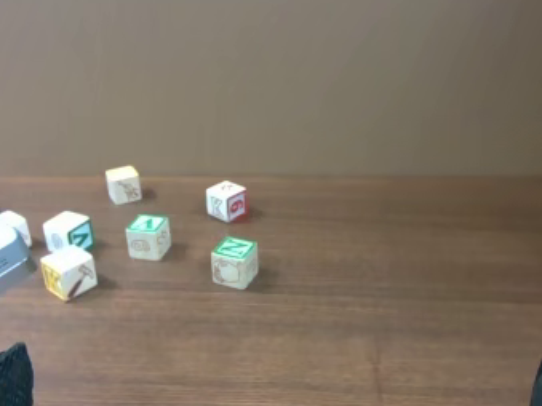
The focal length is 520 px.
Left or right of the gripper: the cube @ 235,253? left
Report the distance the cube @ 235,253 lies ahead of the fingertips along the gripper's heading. roughly 29.2 centimetres
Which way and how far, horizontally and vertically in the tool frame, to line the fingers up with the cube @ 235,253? 4.0 centimetres left, 15.4 centimetres down
